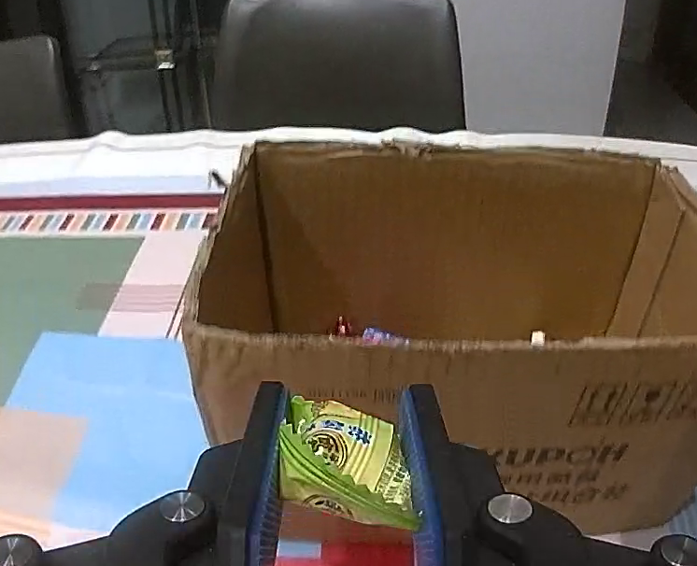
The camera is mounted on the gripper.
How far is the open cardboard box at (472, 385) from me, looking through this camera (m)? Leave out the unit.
0.184
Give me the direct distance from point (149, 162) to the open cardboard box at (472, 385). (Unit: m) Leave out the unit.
0.516
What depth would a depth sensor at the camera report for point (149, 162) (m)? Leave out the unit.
0.599
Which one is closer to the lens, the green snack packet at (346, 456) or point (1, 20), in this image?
green snack packet at (346, 456)
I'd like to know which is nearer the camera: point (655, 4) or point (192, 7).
point (192, 7)
